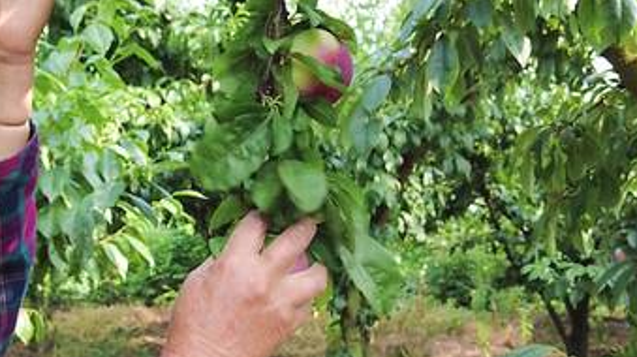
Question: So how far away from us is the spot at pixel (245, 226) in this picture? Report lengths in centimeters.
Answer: About 103.1 centimetres.

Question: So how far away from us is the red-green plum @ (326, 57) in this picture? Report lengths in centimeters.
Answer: About 103.3 centimetres.

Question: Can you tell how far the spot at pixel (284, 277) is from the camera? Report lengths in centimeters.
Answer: About 102.6 centimetres.

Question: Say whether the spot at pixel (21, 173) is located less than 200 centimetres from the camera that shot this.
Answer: Yes.

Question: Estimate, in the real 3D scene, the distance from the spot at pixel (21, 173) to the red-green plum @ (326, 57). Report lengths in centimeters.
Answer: About 27.5 centimetres.

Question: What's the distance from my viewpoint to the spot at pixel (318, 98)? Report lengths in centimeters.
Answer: About 103.6 centimetres.

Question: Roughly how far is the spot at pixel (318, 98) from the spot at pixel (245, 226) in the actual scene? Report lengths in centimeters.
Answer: About 11.1 centimetres.

